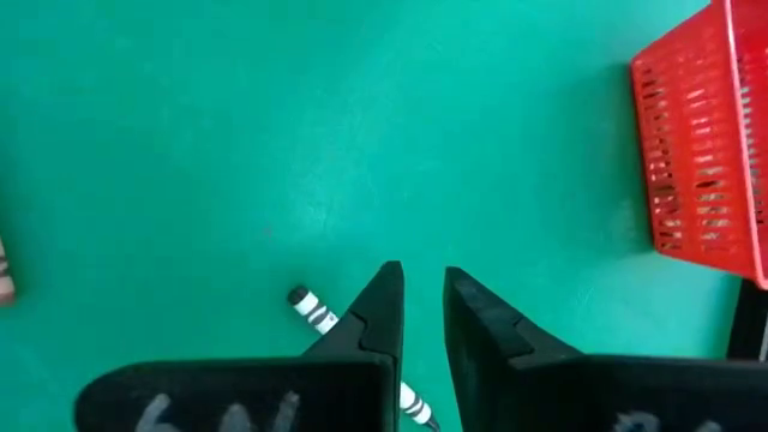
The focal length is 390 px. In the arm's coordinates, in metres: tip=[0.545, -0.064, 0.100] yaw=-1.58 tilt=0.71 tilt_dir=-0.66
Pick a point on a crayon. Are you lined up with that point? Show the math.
Crayon: at (315, 313)
Spot straight below the gripper: (320, 287)
Offset right in the picture ≈ -0.004 m
Offset up in the picture ≈ -0.012 m
Picture right, in the arm's axes = (cos(yaw), sin(yaw)) = (cos(-1.58), sin(-1.58)) = (-0.009, -1.000)
Picture up, in the arm's axes = (-sin(yaw), cos(yaw)) = (1.000, -0.009)
Move = offset right · picture right + offset up · picture up = -0.004 · (-0.009, -1.000) + (-0.012) · (1.000, -0.009) = (-0.012, 0.004) m
Target = tip + move = (0.545, -0.064) + (-0.012, 0.004) = (0.533, -0.060) m
Distance to move = √((-0.012)² + 0.004²) = 0.013 m
Lined up (within 0.02 m)? 0.013 < 0.02, so yes
